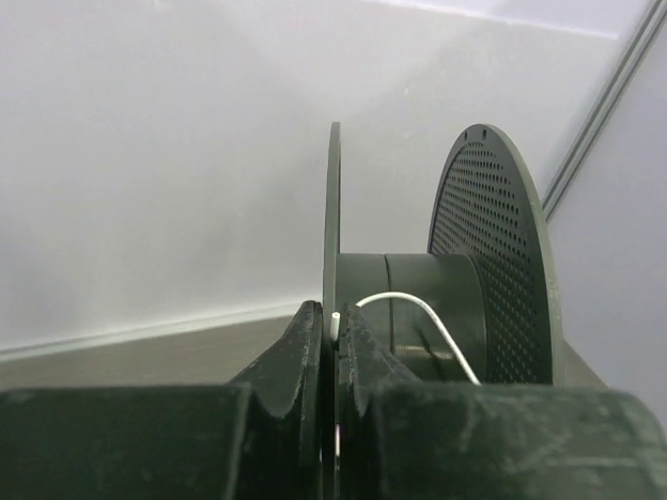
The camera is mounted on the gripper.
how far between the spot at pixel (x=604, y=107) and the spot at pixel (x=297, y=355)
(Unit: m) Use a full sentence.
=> distance from the spot at pixel (x=604, y=107) to the spot at pixel (x=297, y=355) is roughly 1.029 m
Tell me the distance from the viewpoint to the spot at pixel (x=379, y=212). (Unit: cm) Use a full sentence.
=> The depth of the spot at pixel (x=379, y=212) is 90.0 cm.
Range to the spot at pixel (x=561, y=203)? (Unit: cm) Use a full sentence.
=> The range from the camera to the spot at pixel (x=561, y=203) is 104.2 cm.
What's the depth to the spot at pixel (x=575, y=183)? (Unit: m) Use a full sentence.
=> The camera is separated from the spot at pixel (x=575, y=183) by 1.007 m.
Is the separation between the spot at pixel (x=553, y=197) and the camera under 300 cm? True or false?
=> true
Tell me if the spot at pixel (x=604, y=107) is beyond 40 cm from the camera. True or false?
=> true
